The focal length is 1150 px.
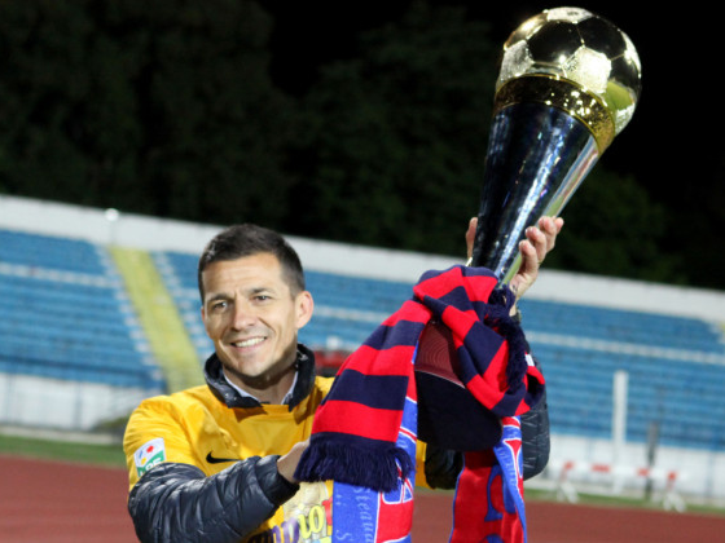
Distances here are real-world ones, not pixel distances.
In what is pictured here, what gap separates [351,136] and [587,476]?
20.8m

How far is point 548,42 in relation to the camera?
7.28 feet

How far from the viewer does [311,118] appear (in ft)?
123

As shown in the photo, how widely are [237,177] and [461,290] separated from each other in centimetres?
3423

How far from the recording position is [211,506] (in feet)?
6.46

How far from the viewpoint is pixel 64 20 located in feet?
110

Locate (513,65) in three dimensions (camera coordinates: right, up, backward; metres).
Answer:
(0.30, 0.41, -2.26)

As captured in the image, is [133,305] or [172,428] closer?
[172,428]

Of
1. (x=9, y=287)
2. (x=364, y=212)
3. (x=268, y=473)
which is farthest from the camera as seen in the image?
(x=364, y=212)

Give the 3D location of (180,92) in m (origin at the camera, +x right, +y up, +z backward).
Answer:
(-5.66, 5.58, -35.80)

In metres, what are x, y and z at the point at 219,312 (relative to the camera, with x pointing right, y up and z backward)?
(-0.31, -0.09, -2.46)

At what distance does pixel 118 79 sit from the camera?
34665 mm

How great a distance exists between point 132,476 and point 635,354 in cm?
2166

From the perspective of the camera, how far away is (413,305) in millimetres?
1967

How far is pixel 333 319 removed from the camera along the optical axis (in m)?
22.4

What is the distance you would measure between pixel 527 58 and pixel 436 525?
855cm

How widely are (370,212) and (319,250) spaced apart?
10611 mm

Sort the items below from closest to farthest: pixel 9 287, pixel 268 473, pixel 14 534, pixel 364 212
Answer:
pixel 268 473
pixel 14 534
pixel 9 287
pixel 364 212

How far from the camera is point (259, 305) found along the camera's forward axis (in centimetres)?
245

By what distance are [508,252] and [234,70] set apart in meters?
35.6

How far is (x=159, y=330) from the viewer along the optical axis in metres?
21.2

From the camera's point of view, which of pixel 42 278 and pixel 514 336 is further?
pixel 42 278

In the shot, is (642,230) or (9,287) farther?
(642,230)
